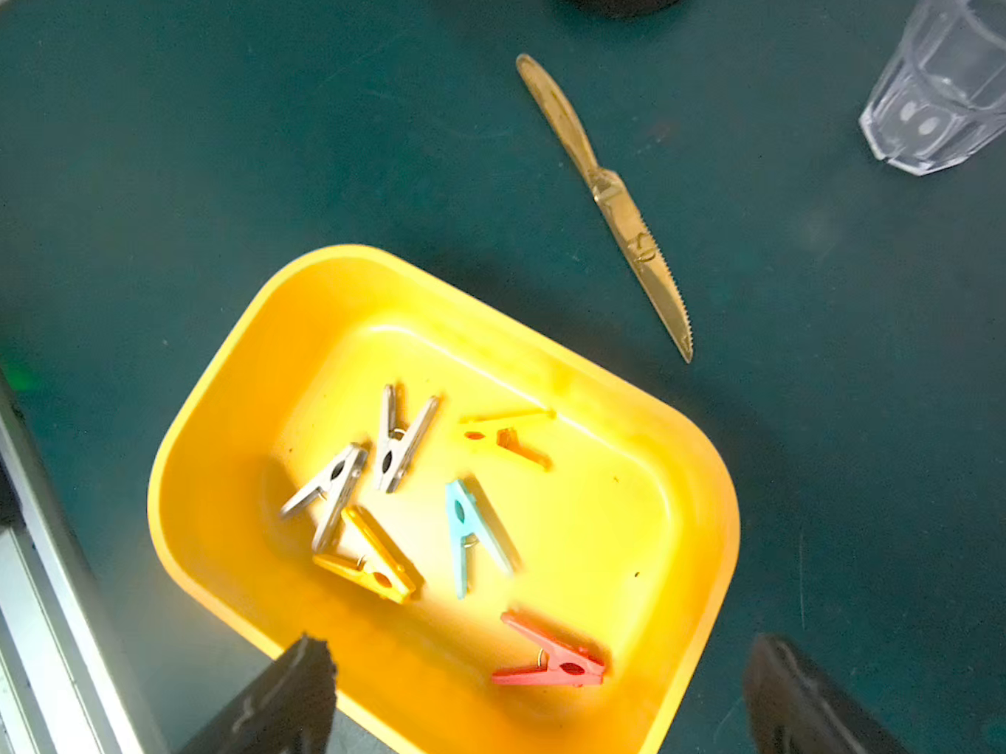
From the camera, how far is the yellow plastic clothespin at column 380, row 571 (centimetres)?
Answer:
Estimated at 27.0cm.
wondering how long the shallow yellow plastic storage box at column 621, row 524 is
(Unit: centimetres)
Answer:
I'd say 25.7cm.
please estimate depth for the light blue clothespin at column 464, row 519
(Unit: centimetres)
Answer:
Close to 27.4cm.
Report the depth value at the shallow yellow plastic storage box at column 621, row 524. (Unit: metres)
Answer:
I'd estimate 0.271m.
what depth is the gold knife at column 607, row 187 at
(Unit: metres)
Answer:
Somewhere near 0.321m.
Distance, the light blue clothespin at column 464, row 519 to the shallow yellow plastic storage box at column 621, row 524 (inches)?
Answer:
About 3.4in apart.
